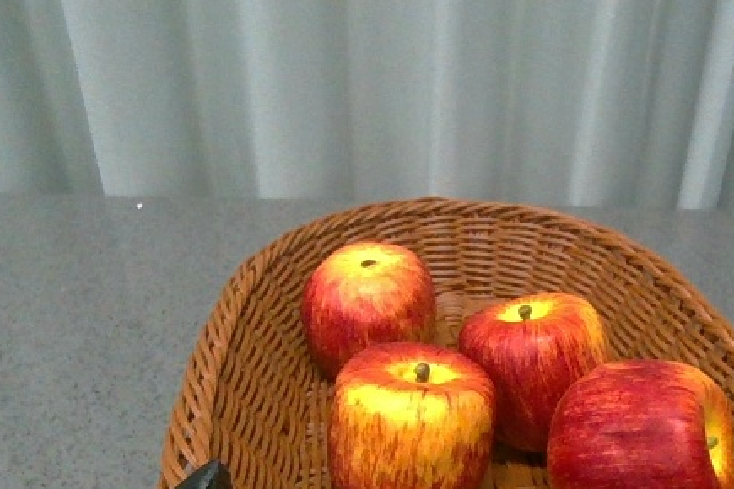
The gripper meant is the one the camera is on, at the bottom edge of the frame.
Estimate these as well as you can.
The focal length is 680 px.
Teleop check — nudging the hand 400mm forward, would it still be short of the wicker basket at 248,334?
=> No.
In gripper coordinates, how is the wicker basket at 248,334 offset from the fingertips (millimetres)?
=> Move the gripper 103mm to the left, 98mm down and 205mm forward.
